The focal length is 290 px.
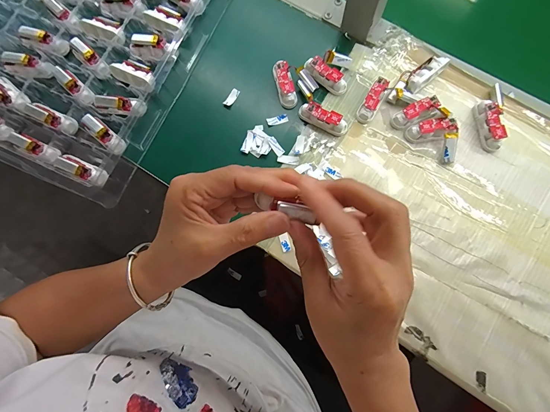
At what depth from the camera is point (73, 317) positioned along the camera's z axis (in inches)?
10.65

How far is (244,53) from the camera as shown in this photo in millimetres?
398

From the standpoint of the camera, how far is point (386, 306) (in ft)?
0.55

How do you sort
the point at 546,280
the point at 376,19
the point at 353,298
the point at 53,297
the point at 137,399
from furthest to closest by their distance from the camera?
the point at 376,19 > the point at 546,280 > the point at 53,297 > the point at 137,399 > the point at 353,298

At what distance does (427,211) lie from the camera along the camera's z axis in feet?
1.13

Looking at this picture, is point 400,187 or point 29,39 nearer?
point 400,187

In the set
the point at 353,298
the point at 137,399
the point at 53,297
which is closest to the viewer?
the point at 353,298

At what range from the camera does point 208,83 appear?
1.271 ft

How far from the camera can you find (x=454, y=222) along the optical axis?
340 millimetres

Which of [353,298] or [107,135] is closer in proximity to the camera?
[353,298]

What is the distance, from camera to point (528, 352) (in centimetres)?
31.0

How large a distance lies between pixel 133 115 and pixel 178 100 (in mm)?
60

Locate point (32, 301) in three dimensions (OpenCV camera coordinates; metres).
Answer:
(-0.235, 0.092, 0.286)

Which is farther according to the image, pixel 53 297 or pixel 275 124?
pixel 275 124

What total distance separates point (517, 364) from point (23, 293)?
50.9 cm

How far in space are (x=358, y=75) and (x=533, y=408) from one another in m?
0.41

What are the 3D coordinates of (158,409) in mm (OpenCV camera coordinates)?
(-97, 170, 245)

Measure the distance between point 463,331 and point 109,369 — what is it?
0.35 metres

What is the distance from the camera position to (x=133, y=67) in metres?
0.38

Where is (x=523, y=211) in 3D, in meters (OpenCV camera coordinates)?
(0.287, 0.006, 0.340)

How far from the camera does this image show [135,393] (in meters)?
0.25

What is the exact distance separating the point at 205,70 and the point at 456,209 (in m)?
0.36

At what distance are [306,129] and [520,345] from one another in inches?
13.17
